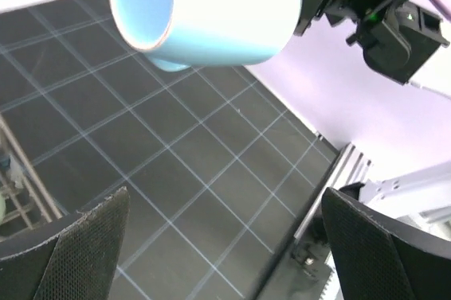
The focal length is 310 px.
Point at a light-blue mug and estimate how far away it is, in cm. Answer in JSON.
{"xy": [189, 15], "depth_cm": 15.4}
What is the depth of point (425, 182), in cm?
45.8
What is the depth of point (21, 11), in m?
0.616
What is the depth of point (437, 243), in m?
0.083
